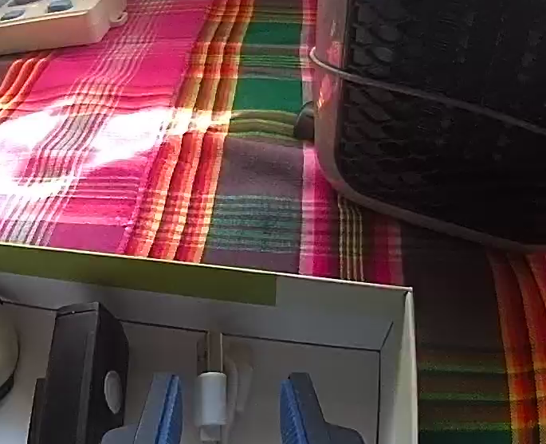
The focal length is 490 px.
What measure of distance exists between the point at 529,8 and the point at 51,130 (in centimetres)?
22.3

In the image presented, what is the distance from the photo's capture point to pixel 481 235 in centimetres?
17.2

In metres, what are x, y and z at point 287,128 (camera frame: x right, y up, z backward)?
(0.007, 0.046, -0.237)

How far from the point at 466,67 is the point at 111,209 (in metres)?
0.147

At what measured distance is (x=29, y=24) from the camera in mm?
292

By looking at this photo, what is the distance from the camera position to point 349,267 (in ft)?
0.590

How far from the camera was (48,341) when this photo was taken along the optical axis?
0.498 feet

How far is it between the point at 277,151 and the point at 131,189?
67mm

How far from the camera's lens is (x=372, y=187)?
0.579 ft

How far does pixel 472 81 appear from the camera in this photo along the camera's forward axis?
13.7cm

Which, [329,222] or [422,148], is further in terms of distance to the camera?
[329,222]

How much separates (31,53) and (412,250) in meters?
0.287

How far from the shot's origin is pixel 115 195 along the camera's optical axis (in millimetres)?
203

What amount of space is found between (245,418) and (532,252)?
12.4cm

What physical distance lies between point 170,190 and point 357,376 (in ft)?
0.362

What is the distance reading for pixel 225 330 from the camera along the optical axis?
0.152m

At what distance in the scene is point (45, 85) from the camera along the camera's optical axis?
26.9 centimetres

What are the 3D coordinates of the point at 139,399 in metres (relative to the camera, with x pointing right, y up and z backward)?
(-0.041, -0.055, -0.140)

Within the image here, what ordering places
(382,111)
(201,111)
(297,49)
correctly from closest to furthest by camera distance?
(382,111), (201,111), (297,49)

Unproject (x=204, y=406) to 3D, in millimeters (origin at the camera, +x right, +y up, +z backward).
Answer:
(-18, -49, -124)

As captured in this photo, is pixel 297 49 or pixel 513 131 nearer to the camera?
pixel 513 131

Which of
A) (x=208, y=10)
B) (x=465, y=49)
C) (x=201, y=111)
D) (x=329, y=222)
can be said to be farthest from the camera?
(x=208, y=10)

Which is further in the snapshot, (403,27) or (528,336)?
(528,336)
